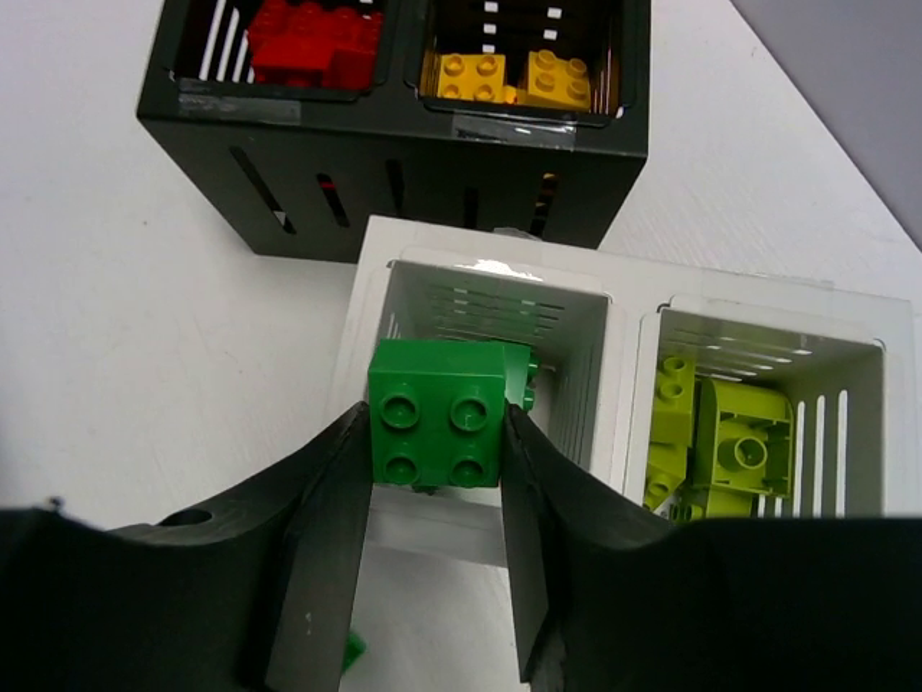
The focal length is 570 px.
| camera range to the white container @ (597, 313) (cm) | 19.9 |
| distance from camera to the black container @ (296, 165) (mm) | 226 |
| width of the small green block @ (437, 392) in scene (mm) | 32 |
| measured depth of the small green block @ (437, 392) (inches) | 5.3 |
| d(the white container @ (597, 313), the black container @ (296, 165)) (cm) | 13.3 |
